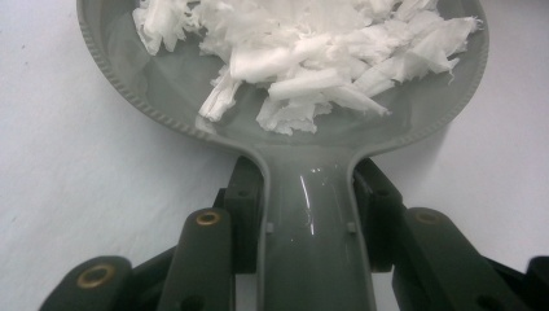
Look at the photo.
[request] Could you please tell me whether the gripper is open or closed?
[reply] The gripper is partly closed, with its jaws on either side of a grey handle.
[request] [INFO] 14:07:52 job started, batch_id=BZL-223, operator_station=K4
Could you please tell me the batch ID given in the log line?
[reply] The batch ID is BZL-223.
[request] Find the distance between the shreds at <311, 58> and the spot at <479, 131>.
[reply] 11.0 cm.
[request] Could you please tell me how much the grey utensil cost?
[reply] Sorry, I can't tell its price.
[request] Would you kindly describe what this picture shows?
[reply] A dark gripper is positioned around the handle of a grey, rounded scoop-like utensil holding white shredded material, above a plain pale surface.
